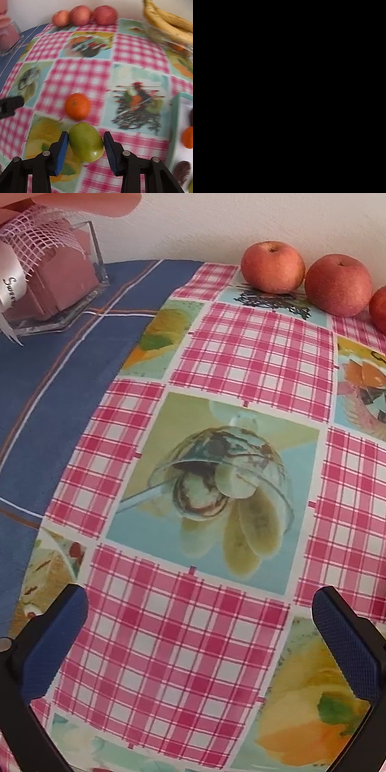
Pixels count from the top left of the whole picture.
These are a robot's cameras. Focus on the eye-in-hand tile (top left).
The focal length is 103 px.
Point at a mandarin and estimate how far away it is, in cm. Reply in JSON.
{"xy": [77, 106], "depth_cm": 13.6}
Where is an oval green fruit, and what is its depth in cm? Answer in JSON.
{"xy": [86, 142], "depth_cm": 9.8}
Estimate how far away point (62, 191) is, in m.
0.123
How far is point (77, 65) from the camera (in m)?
0.193
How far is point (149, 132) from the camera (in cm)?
13.1
